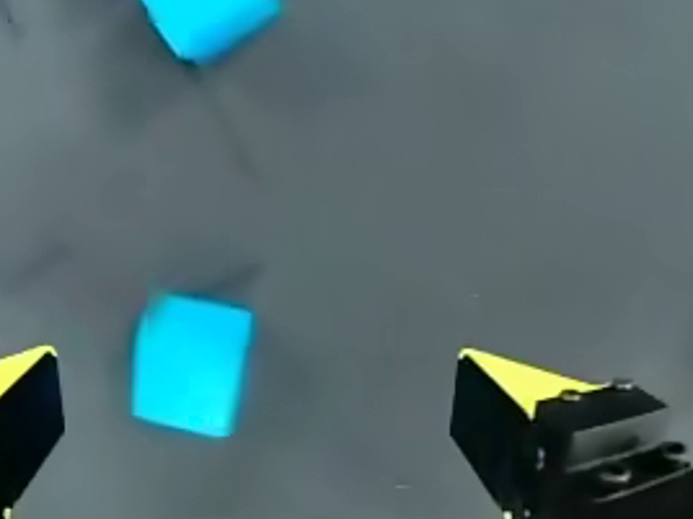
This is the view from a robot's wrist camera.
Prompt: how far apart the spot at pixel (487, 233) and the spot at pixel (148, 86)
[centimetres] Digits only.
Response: 11.9

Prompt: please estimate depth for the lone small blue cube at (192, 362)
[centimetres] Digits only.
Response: 15.2

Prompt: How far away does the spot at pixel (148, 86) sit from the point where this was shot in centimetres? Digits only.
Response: 15.7

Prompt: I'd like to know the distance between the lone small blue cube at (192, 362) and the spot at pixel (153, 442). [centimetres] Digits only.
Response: 6.3

